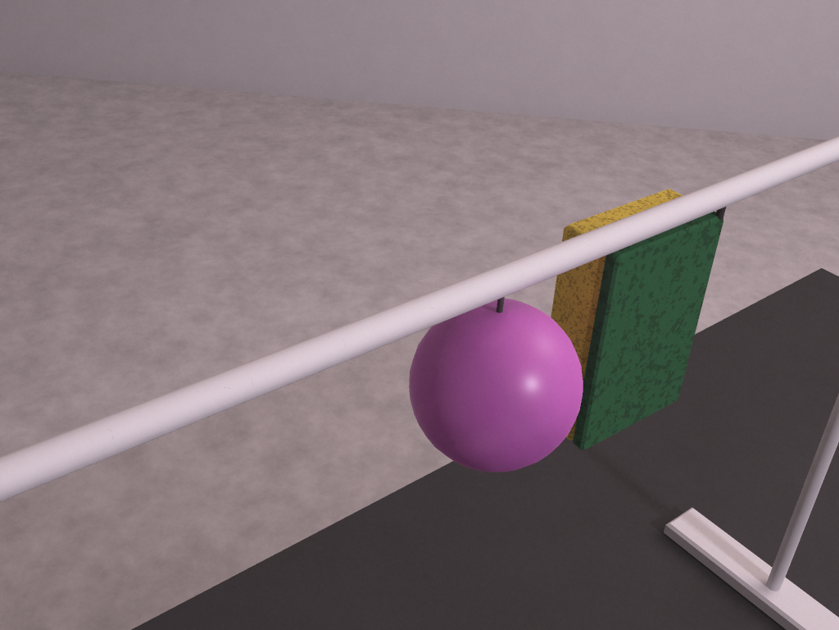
Query: Guess how far the sponge at (634, 317) is from the lens. [cm]
Result: About 34.6 centimetres from the camera.
Query: Farther one, the ball at (496, 386) or point (652, 301)?
Result: Point (652, 301) is more distant.
Query: Who is nearer to the camera, point (207, 214) or point (414, 318)?
Result: Point (414, 318) is closer.
Query: Can you tell how far point (56, 595) is from the camera (cm)?
Result: 134.9 centimetres.
Query: Point (649, 95) nearer to the lens than point (224, 529)? (yes/no)
Result: No
Query: What distance separates point (827, 624) from the camera (cm)?
Result: Roughly 60.7 centimetres.
Query: How far off is point (207, 214) from the sponge at (634, 317) (cm)?
Result: Around 206.7 centimetres, point to point.
